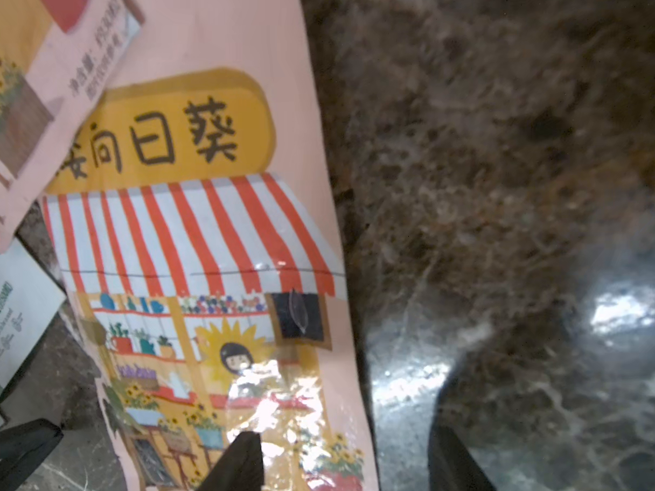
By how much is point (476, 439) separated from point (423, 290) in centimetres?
4.2

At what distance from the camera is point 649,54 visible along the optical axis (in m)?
0.057

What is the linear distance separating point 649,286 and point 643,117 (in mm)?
30

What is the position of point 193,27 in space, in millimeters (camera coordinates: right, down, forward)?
(-30, -45, 82)

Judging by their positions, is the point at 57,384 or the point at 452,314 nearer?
the point at 452,314

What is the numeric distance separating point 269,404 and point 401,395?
4.3cm

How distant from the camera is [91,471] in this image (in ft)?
0.610

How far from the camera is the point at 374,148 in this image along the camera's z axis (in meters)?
0.080

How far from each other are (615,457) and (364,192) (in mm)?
82

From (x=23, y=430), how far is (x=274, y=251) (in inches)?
6.35

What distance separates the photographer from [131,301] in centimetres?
11.9

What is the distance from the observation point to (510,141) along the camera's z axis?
0.069 meters

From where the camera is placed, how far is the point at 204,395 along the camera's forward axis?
0.401ft

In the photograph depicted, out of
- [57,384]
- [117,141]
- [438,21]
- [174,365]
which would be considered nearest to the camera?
[438,21]

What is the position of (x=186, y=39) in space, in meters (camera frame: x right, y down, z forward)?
(-0.032, -0.044, 0.083)

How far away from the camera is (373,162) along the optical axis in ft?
0.265

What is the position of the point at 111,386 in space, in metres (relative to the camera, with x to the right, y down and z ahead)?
(-0.080, 0.049, 0.139)

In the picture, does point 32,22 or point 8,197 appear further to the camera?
point 8,197

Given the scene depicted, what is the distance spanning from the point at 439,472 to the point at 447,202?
59 millimetres

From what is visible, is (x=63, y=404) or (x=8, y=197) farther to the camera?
(x=63, y=404)

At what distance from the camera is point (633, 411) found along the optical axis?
0.076 m

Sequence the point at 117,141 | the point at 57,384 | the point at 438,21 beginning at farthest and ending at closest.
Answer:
the point at 57,384 > the point at 117,141 > the point at 438,21

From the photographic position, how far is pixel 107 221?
112 mm
